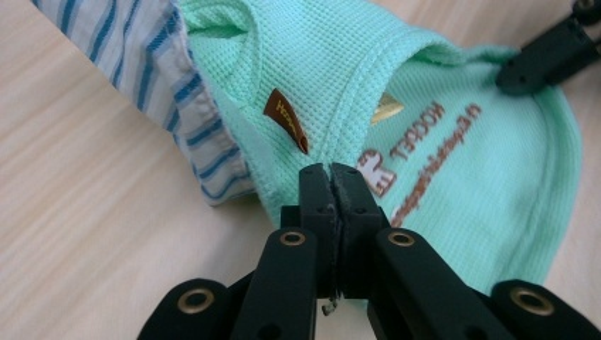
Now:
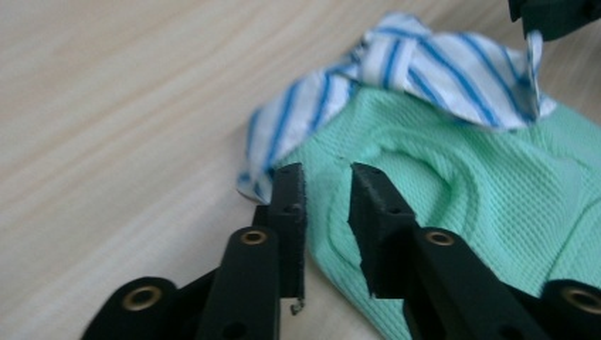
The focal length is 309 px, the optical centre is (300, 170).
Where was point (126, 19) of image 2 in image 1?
[22, 46]
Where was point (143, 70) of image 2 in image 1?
[41, 89]
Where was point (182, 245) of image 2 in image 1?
[81, 236]
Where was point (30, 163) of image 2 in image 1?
out of view
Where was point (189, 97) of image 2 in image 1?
[84, 106]
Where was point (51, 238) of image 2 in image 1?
out of view
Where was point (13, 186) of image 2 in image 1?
out of view
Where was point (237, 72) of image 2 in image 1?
hidden
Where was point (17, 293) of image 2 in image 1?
out of view
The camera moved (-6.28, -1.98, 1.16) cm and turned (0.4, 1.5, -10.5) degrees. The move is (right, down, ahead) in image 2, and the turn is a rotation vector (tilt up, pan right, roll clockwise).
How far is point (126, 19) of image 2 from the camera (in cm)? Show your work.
In image 1: (22, 46)
Lens distortion: small
Corrected for the turn = (22, 46) rotated by (-0.4, -1.5, 10.5) degrees = (36, -5)
Shift in x = 36 - 126 = -90 px
Pixels from centre = 36 - 300 = -264 px
Depth = (focal length * move right - pixels from centre * move ahead) / shift = (309 * (-6.28) - (-264) * 1.16) / (-90) = (-1940.52 - (-306.24)) / (-90) = -1634.28 / (-90) = 18.2 cm
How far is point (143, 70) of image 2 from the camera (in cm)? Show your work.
In image 1: (41, 89)
Lens distortion: small
Corrected for the turn = (41, 89) rotated by (-0.4, -1.5, 10.5) degrees = (47, 42)
Shift in x = 47 - 143 = -96 px
Pixels from centre = 47 - 300 = -253 px
Depth = (focal length * move right - pixels from centre * move ahead) / shift = (309 * (-6.28) - (-253) * 1.16) / (-96) = (-1940.52 - (-293.48)) / (-96) = -1647.04 / (-96) = 17.2 cm
